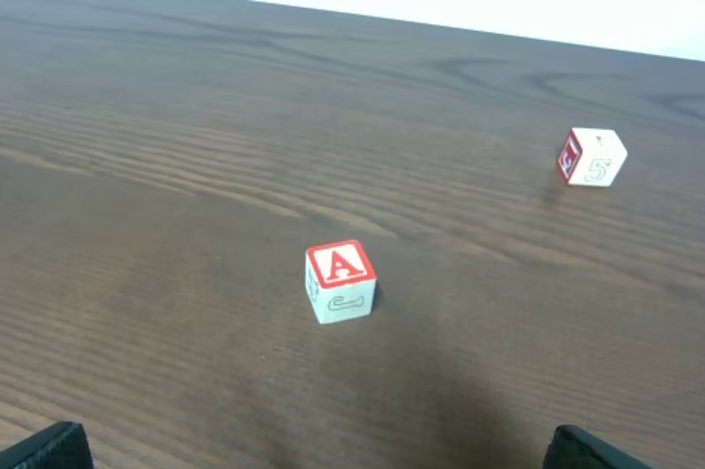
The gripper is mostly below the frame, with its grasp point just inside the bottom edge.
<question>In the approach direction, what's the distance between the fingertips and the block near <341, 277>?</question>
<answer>15.5cm</answer>
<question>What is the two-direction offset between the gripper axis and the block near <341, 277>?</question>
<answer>right: 1.5cm and down: 3.9cm</answer>
